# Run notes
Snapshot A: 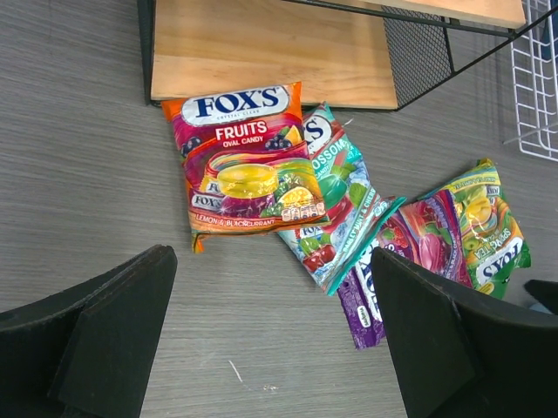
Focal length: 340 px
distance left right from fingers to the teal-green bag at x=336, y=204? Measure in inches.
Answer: That's 2.4 inches to the right.
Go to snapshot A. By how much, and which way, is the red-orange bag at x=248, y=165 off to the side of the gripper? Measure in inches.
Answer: Best guess: 0.9 inches to the left.
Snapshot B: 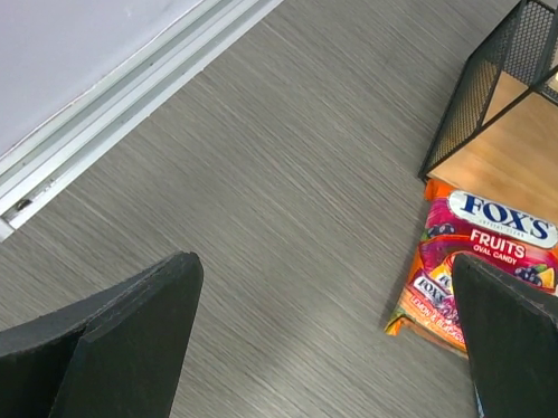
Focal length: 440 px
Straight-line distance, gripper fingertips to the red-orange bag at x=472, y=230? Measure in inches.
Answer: My estimate: 9.4 inches.
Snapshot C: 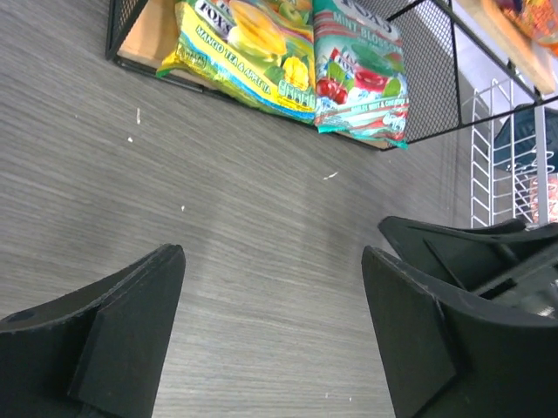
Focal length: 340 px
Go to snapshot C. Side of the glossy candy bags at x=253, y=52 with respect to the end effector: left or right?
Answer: Left, judging by the image.
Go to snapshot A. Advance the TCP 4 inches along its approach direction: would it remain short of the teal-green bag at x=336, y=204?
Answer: yes
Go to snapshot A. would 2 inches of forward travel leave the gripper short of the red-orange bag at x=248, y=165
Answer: yes
